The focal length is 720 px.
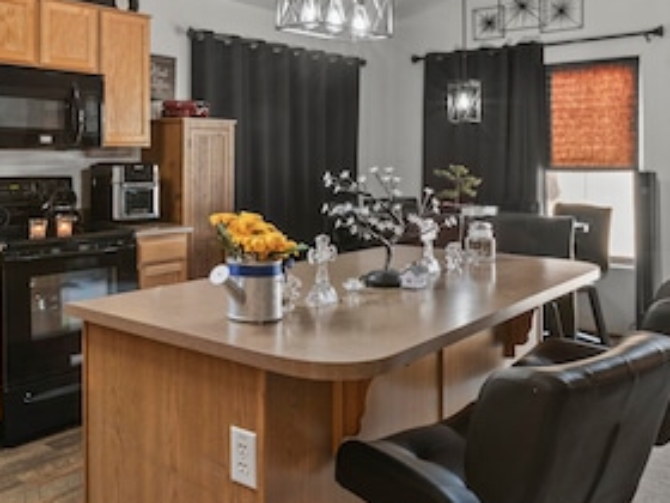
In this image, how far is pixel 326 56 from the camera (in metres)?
5.81

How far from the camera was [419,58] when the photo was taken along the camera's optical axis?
632cm

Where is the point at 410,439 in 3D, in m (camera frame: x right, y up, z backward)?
(0.17, -0.45, -1.88)

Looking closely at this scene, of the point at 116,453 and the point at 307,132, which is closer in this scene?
the point at 116,453

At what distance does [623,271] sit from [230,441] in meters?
4.69

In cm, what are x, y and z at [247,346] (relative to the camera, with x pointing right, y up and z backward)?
(-20, -20, -156)

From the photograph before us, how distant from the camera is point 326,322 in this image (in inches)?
73.1

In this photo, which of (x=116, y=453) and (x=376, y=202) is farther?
(x=376, y=202)

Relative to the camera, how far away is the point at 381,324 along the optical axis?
73.6 inches

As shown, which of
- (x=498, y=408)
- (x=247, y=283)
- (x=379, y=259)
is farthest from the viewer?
(x=379, y=259)

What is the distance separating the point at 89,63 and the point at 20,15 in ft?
1.58

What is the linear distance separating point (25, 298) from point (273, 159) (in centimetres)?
258

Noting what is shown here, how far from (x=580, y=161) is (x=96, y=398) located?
4.74m

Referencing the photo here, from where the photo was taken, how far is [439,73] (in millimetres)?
6181

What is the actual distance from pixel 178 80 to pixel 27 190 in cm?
142

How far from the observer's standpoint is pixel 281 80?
5427 mm

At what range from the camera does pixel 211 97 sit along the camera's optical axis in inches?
192

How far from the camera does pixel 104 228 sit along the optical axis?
13.1ft

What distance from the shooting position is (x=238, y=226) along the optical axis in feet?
5.84

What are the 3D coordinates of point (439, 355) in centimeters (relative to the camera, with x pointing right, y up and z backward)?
(29, -30, -226)

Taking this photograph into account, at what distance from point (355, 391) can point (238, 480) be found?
1.16 feet

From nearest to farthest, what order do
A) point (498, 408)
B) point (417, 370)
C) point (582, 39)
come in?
point (498, 408) < point (417, 370) < point (582, 39)
